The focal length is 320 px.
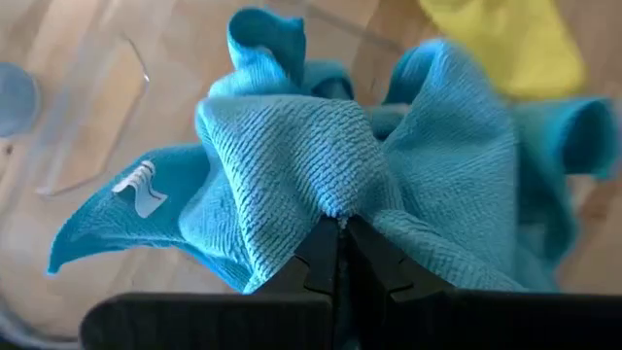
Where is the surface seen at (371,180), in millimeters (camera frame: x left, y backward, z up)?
(-19, -101, -1)

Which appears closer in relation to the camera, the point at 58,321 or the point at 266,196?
the point at 266,196

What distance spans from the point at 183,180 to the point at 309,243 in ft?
0.36

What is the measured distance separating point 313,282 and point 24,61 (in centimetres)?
29.7

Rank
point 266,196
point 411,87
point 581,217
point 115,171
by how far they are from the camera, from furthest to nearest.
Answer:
1. point 115,171
2. point 581,217
3. point 411,87
4. point 266,196

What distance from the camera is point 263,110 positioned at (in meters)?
0.11

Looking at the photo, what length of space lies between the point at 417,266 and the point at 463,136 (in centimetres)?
6.6

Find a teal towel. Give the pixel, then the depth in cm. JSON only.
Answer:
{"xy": [321, 165], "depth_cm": 10.2}

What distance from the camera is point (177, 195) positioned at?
0.538 ft

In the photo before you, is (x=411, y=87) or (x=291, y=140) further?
(x=411, y=87)

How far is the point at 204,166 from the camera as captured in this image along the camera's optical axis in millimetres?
172

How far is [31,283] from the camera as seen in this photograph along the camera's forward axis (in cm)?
23.2

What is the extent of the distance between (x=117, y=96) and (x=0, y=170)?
10.7cm

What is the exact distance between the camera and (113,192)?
0.476 ft

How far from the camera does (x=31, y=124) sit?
231 mm

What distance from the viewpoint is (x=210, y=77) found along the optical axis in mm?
223

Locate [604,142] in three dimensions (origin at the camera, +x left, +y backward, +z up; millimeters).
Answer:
(-110, -117, 13)

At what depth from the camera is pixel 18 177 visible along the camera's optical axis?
0.23 m

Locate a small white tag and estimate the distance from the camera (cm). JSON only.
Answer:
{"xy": [139, 190], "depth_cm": 15.2}
